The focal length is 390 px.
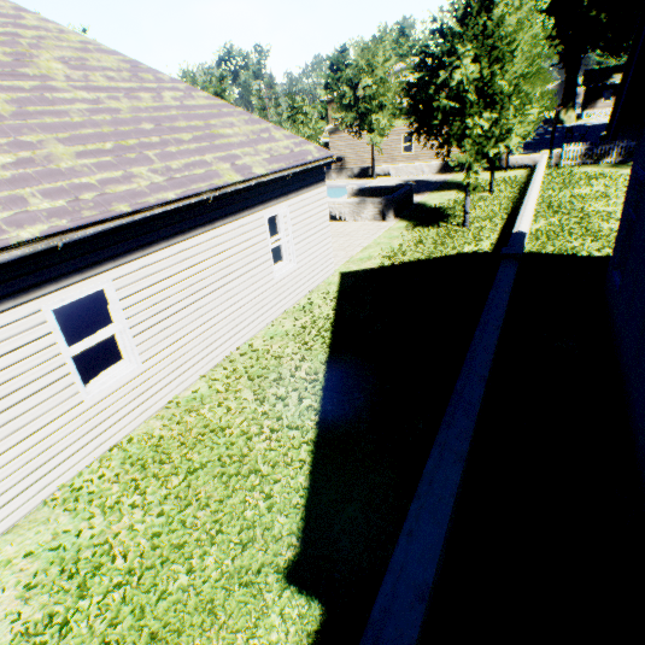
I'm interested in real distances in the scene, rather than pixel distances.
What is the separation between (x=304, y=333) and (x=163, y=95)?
6.06 m

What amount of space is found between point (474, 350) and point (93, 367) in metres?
7.88

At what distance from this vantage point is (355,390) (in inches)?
266

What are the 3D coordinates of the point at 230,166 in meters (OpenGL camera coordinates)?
(-1.87, 3.15, -7.61)

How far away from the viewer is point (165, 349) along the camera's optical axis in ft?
22.2

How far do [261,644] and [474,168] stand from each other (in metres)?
13.6

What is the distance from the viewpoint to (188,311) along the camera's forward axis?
7123 mm

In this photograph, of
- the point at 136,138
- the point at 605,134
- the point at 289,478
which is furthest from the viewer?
the point at 605,134

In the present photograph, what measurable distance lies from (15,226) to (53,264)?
0.66 m

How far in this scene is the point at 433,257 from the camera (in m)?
12.3

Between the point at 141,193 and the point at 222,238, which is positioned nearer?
the point at 141,193

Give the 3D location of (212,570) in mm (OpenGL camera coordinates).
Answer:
(-1216, -2715, -4261)

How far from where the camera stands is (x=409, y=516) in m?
3.80

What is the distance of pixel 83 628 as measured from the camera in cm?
387

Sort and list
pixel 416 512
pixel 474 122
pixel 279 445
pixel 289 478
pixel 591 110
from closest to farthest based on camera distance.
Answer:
pixel 416 512
pixel 289 478
pixel 279 445
pixel 474 122
pixel 591 110

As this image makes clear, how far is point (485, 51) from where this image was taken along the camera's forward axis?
1150 centimetres

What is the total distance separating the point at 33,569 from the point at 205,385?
3.60 meters

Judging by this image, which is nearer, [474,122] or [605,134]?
[605,134]

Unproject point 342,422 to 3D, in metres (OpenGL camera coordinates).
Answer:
(0.30, -1.57, -6.16)

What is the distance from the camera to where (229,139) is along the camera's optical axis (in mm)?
8297

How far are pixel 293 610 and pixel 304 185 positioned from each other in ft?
29.2

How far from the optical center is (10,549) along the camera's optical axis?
15.4 feet

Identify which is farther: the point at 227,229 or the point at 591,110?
the point at 591,110
